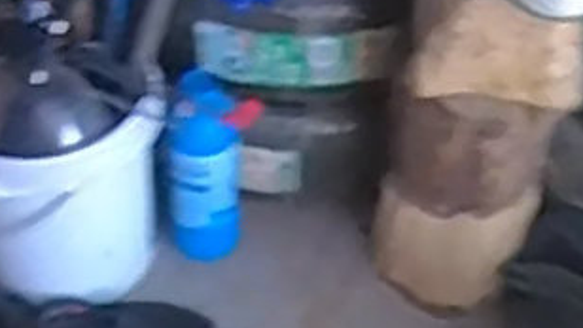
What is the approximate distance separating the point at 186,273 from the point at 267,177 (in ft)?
0.583

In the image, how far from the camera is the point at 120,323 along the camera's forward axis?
1666 millimetres

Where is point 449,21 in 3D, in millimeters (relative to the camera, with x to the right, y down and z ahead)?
(172, -155, 1343)

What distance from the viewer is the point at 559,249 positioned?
5.548 ft

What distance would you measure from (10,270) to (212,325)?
278 mm

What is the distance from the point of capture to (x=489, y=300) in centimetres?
175.2

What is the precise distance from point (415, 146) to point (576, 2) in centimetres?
33.2

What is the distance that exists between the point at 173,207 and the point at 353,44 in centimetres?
32.5

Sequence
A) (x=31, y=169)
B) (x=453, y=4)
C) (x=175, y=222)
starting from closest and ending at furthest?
(x=453, y=4)
(x=31, y=169)
(x=175, y=222)

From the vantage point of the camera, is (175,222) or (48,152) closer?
(48,152)

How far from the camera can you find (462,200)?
155.5 cm

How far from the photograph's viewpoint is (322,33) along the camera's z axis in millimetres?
1607

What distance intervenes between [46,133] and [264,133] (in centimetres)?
35.0

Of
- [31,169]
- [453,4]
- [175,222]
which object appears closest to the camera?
[453,4]

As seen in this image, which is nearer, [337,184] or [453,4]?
[453,4]

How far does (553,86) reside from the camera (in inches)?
55.69

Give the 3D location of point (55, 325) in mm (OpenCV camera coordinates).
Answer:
(-310, 212, 1634)

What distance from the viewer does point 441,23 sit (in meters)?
1.373

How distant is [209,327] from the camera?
5.471 ft

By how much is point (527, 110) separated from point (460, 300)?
1.314ft

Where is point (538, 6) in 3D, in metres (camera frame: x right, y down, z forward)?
(0.258, -0.164, 1.289)

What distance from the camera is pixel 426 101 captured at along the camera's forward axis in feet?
4.878

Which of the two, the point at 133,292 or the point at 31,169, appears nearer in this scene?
the point at 31,169
